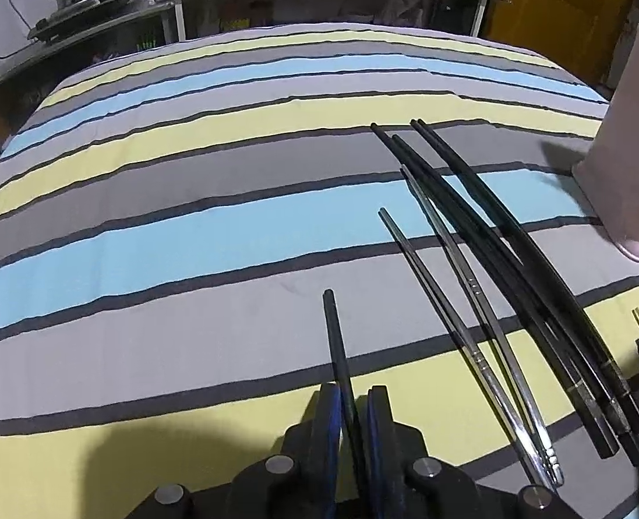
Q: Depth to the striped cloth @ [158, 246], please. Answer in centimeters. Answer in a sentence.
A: The distance from the camera to the striped cloth @ [158, 246] is 16.8 cm.
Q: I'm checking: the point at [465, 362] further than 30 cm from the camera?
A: no
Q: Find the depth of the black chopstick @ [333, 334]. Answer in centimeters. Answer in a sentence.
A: The distance from the camera to the black chopstick @ [333, 334] is 13.9 cm.
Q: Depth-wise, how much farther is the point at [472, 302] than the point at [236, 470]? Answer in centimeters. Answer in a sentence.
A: The additional distance from the camera to the point at [472, 302], beyond the point at [236, 470], is 4.2 cm.
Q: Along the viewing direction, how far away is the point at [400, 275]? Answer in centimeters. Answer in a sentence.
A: From where the picture was taken, the point at [400, 275] is about 15.7 cm away.
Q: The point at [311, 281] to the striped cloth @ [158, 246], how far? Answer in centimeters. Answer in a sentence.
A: A straight line from the point at [311, 281] to the striped cloth @ [158, 246] would be 8.0 cm long.
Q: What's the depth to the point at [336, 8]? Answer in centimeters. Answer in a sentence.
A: Measured from the camera, the point at [336, 8] is 118.9 cm away.
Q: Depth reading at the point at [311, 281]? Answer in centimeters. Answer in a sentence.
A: The distance between the lens and the point at [311, 281] is 15.5 cm.
